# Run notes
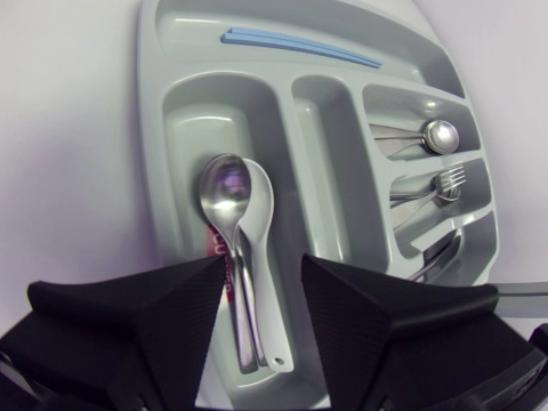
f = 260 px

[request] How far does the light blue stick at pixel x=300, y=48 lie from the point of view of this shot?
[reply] 7.3 inches
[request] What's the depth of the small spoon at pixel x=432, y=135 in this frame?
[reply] 9.7 inches
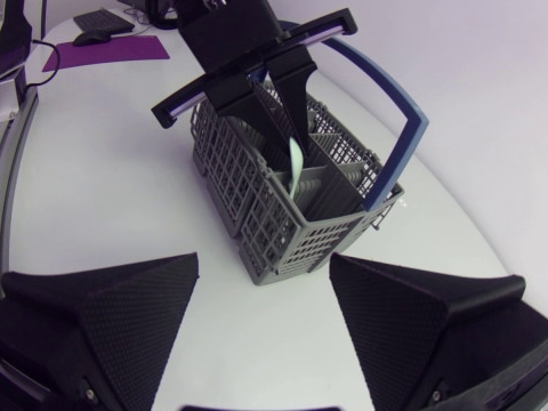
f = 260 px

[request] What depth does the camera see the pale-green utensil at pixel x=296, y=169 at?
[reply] 8.3 inches
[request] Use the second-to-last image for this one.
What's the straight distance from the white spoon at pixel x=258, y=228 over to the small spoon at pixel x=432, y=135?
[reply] 9.2 inches
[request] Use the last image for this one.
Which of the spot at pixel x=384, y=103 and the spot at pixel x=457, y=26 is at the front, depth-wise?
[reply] the spot at pixel x=457, y=26
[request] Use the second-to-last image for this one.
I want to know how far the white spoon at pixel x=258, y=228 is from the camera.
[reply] 5.5 inches
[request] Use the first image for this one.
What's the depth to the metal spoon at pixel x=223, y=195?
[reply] 5.1 inches
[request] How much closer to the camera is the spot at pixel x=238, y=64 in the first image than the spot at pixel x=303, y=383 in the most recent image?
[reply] 3.5 inches
